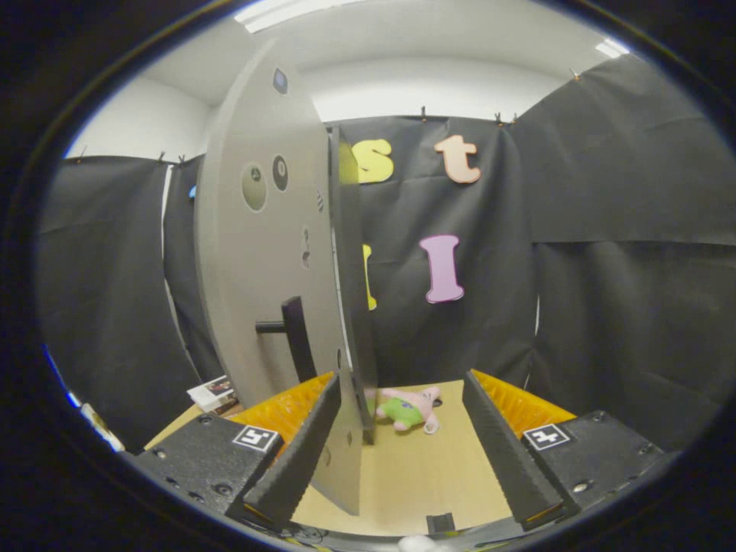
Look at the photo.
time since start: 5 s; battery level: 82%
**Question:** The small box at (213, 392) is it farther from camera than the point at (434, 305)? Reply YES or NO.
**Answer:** NO

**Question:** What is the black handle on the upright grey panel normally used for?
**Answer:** It is normally used for opening and closing a door.

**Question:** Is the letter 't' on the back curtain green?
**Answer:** No, the letter 't' is a peach-orange colour.

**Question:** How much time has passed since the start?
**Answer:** 5 seconds have passed since the start.

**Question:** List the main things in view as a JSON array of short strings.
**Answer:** ["grey door panel with a black handle", "pink and green plush toy", "colourful letters", "black curtains", "wooden table", "gripper fingers"]

